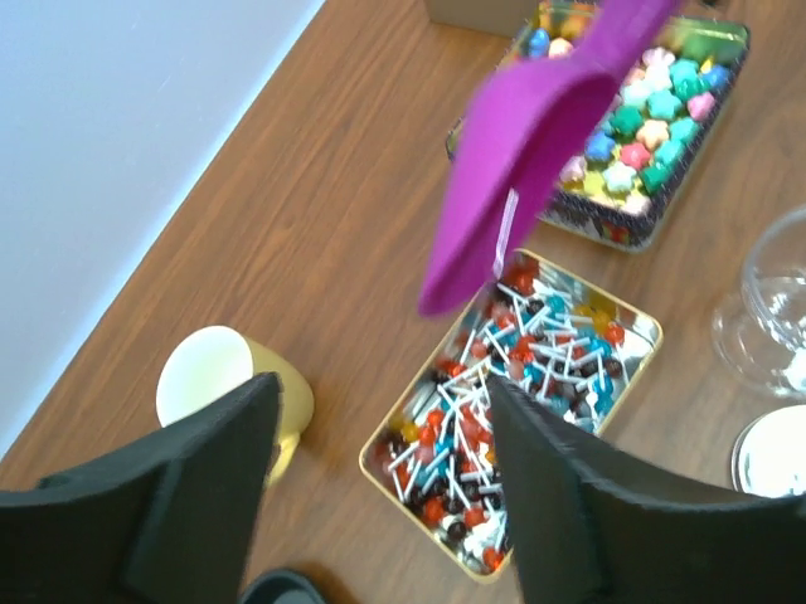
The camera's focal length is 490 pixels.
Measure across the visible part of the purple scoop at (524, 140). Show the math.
Physical span ≈ 4.7 cm
Edge pixels: (469, 105), (562, 165)
Span in the image = √((562 - 469)² + (165 - 105)²) = 111 px
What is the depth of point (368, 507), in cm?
36.8
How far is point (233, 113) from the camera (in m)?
0.586
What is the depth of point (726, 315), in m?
0.330
